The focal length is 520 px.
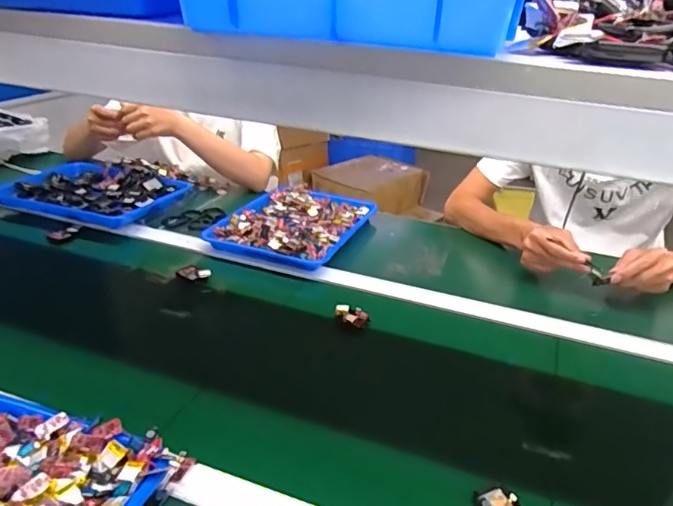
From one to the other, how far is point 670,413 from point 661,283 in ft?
1.21

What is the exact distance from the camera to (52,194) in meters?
1.06

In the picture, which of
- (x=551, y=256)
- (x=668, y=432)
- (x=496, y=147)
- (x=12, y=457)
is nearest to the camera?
(x=496, y=147)

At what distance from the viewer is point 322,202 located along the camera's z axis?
1089 millimetres

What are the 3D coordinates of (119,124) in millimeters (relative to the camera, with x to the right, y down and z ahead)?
(-443, -263, 1094)

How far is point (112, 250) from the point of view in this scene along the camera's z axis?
1.02 metres

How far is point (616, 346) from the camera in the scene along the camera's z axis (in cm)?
74.9

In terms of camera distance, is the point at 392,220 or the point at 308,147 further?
the point at 308,147

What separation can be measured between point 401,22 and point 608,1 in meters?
0.15

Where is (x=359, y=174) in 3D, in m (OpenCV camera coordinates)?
(0.113, -0.379, 2.510)

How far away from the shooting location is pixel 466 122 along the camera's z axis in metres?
0.30

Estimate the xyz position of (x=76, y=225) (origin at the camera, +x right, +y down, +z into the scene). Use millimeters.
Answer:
(-459, -50, 951)

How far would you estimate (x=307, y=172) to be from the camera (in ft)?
8.61

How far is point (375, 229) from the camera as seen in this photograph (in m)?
1.08

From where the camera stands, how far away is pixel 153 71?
36.7 centimetres

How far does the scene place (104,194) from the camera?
1.07m

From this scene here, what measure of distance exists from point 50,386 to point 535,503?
1.05 meters

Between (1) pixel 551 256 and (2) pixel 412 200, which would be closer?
(1) pixel 551 256

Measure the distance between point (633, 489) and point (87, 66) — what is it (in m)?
1.15

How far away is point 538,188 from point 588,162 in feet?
2.85

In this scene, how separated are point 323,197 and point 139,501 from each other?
72.6cm

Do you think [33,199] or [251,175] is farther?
[251,175]

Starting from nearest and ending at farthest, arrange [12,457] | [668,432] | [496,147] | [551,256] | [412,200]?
1. [496,147]
2. [12,457]
3. [551,256]
4. [668,432]
5. [412,200]
